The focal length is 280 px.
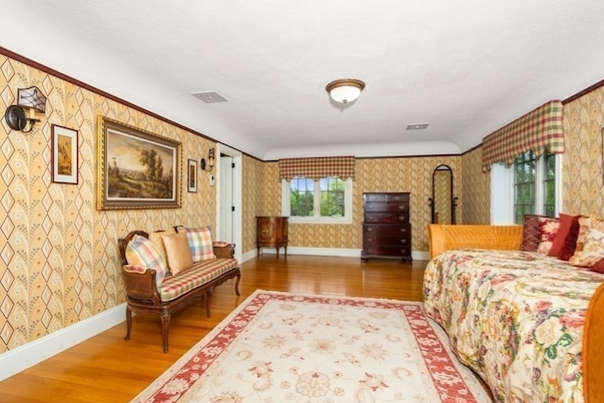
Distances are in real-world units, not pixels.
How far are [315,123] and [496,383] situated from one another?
12.7ft

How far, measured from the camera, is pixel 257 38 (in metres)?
2.21

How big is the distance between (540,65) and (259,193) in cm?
527

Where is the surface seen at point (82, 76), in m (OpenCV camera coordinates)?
(-1.87, -1.06, 2.40)

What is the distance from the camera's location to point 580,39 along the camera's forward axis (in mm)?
2209

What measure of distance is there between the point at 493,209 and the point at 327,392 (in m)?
4.13

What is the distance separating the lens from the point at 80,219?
2423 millimetres

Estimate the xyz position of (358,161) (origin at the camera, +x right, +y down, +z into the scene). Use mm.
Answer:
(1255, -886, 6428)

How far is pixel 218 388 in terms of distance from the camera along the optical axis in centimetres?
177

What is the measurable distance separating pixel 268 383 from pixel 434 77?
309 centimetres

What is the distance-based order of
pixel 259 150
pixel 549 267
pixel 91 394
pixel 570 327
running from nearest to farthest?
pixel 570 327
pixel 91 394
pixel 549 267
pixel 259 150

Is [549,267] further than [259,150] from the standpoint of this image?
No

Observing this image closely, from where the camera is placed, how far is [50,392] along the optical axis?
5.66 feet

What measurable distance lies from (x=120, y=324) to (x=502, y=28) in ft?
13.5

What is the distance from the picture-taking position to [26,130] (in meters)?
1.99

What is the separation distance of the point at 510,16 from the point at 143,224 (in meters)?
3.68

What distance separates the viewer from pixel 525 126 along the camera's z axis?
343cm

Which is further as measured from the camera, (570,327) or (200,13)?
(200,13)

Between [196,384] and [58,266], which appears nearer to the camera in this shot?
[196,384]

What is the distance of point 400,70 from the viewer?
2771 mm

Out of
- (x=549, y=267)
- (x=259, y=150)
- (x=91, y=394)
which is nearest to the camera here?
(x=91, y=394)

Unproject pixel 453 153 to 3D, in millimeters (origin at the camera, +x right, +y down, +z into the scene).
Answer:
(3122, -981, 5959)

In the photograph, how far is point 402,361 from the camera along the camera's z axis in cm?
210
